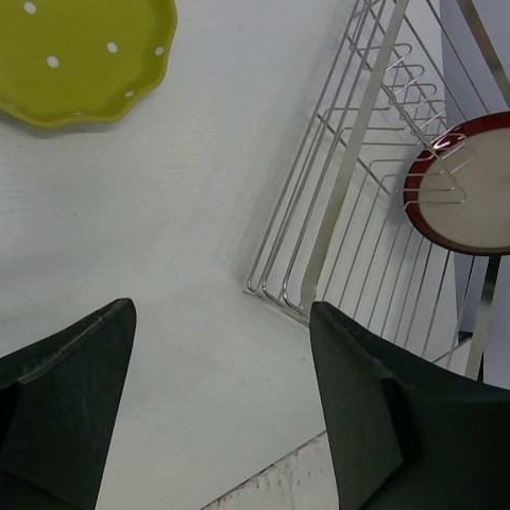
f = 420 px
Q: Distance the end effector must still advance to draw level with the glossy yellow-green plate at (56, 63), in centimetres?
A: 19.5
Q: How far do I shift left or right to line up with the glossy yellow-green plate, in centimetres? Count right as positive.
A: -11.7
